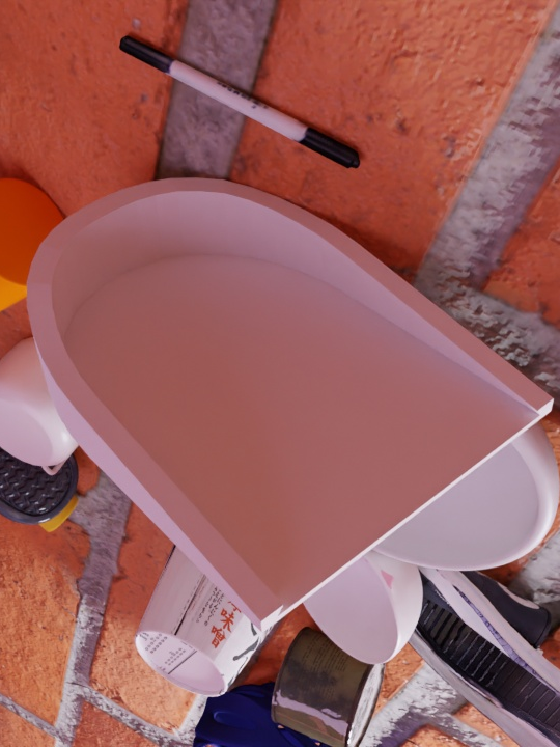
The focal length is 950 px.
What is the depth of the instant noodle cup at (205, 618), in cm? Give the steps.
Edge pixels: (151, 595), (241, 672)
Actual size ~ 10.1 cm
Size in the image = sqrt((241 - 151)**2 + (672 - 595)**2) = 118 px
Depth = focal length * actual size / size in the image = 950 * 10.1 / 118 = 81.3 cm
